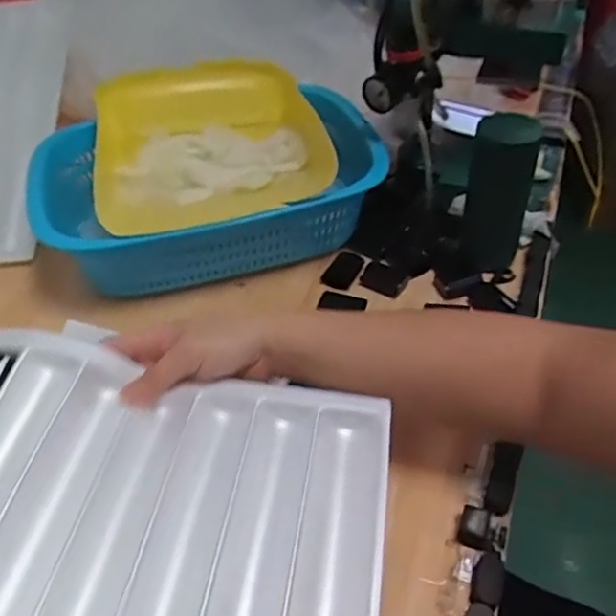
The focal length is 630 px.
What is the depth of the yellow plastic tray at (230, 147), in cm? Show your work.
Edge pixels: (93, 183), (333, 143)
Actual size ≈ 29.9 cm
Size in pixels = sqrt((333 - 93)^2 + (183 - 143)^2) = 243 px
Distance from the camera = focal length * actual size / size in pixels = 630 * 29.9 / 243 = 77.5 cm
